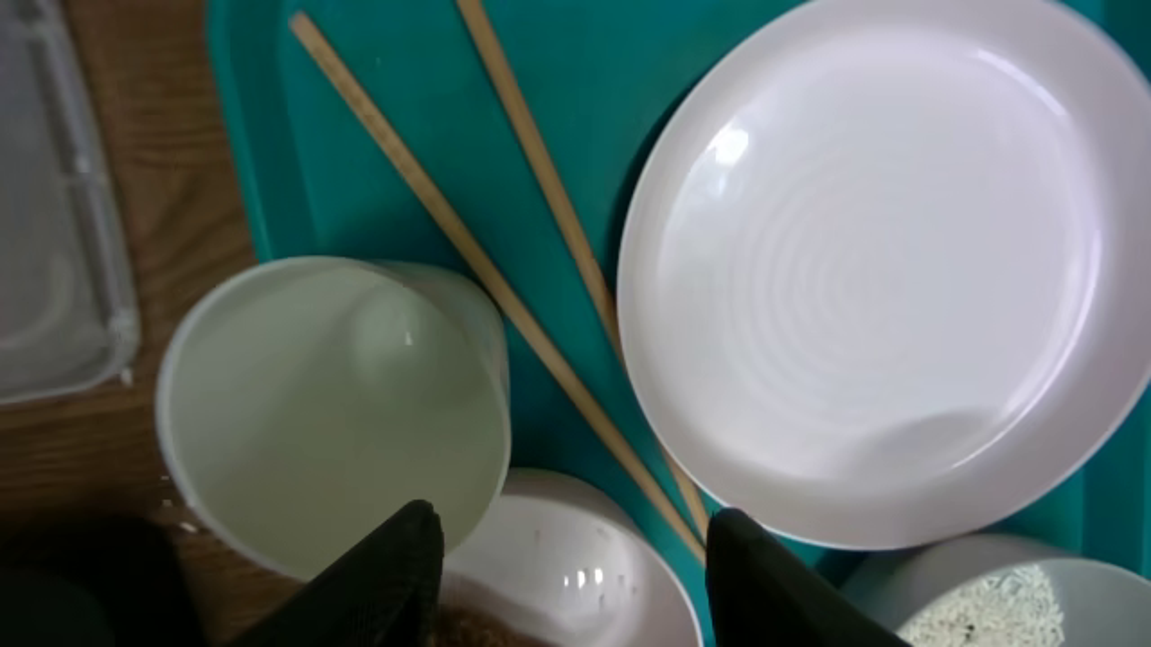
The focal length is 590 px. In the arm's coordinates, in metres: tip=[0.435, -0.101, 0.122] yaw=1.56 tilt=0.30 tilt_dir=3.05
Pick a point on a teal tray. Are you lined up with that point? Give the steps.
Teal tray: at (608, 56)
Spot straight below the gripper: (567, 369)
Offset right in the picture ~ 0.013 m
Offset up in the picture ~ 0.107 m
Picture right, in the arm's axes = (cos(yaw), sin(yaw)) = (cos(1.56), sin(1.56)) = (0.011, 1.000)
Picture up, in the arm's axes = (-sin(yaw), cos(yaw)) = (-1.000, 0.011)
Move = offset right * picture right + offset up * picture up = 0.013 * (0.011, 1.000) + 0.107 * (-1.000, 0.011) = (-0.107, 0.014) m
Goal = tip + move = (0.435, -0.101) + (-0.107, 0.014) = (0.328, -0.087) m
Length of the move = sqrt((-0.107)**2 + 0.014**2) = 0.108 m
Lined up (within 0.02 m)? 0.108 >= 0.02, so no
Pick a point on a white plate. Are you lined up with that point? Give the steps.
White plate: at (885, 266)
Spot straight below the gripper: (567, 369)
Offset right in the picture ~ 0.112 m
Offset up in the picture ~ 0.038 m
Picture right, in the arm's axes = (cos(yaw), sin(yaw)) = (cos(1.56), sin(1.56)) = (0.011, 1.000)
Picture up, in the arm's axes = (-sin(yaw), cos(yaw)) = (-1.000, 0.011)
Move = offset right * picture right + offset up * picture up = 0.112 * (0.011, 1.000) + 0.038 * (-1.000, 0.011) = (-0.037, 0.112) m
Goal = tip + move = (0.435, -0.101) + (-0.037, 0.112) = (0.398, 0.011) m
Length of the move = sqrt((-0.037)**2 + 0.112**2) = 0.118 m
Lined up (within 0.02 m)? 0.118 >= 0.02, so no
